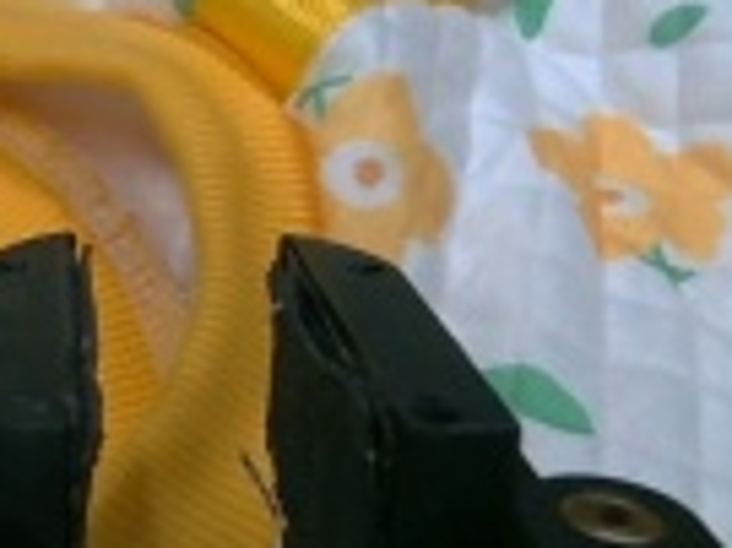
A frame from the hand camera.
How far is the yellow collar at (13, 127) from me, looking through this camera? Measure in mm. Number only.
163
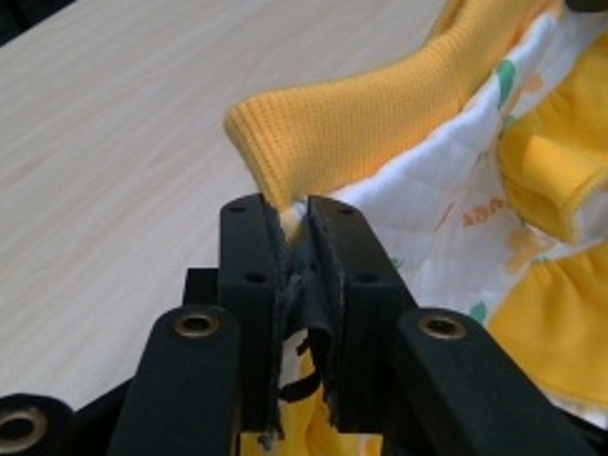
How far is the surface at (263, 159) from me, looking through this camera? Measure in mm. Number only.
94
